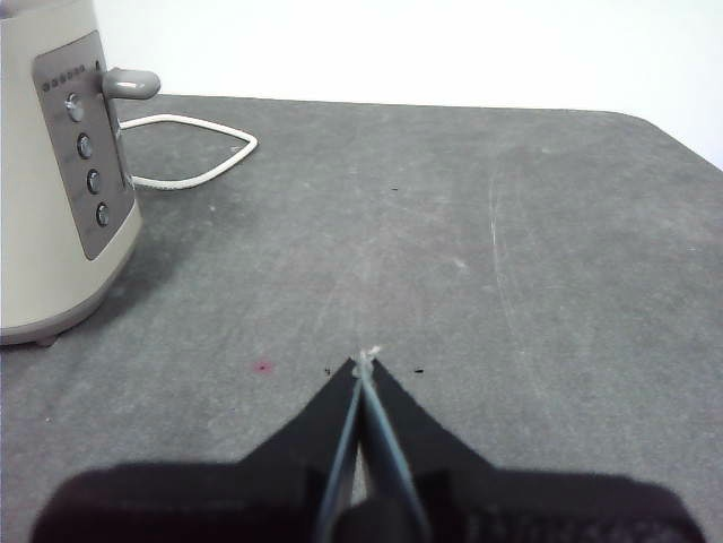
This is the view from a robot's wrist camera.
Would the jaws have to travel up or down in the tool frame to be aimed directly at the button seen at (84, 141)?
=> Up.
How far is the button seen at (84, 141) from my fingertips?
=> 23.5 centimetres.
